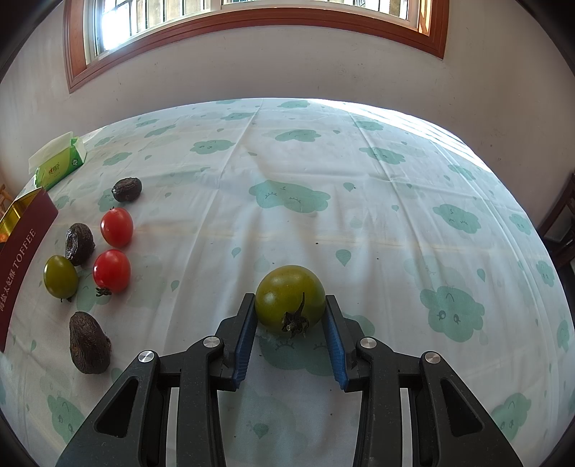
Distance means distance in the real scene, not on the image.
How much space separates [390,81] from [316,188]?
0.65 meters

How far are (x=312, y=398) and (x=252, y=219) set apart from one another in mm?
135

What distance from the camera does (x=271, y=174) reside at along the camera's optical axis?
0.717 feet

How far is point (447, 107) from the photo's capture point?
0.53 meters

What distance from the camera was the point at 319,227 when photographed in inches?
6.72

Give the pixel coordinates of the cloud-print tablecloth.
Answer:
[359,180]

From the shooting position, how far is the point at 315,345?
113 millimetres

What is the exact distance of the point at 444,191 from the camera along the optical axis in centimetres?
21.9

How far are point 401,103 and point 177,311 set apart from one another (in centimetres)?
82.5

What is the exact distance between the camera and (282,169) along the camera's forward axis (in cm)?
22.6

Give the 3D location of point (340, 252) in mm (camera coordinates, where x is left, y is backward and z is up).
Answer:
(-37, -156, -6)

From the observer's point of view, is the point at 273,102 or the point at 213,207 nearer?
the point at 213,207

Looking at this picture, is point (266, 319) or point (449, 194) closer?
point (266, 319)

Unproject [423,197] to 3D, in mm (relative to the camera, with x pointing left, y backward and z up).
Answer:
(-147, -205, 50)

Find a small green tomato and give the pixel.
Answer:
(60, 277)

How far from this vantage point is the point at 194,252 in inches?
6.03

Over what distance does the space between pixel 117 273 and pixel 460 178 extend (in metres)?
0.41

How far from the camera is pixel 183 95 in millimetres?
590

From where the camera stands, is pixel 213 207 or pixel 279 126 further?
pixel 279 126
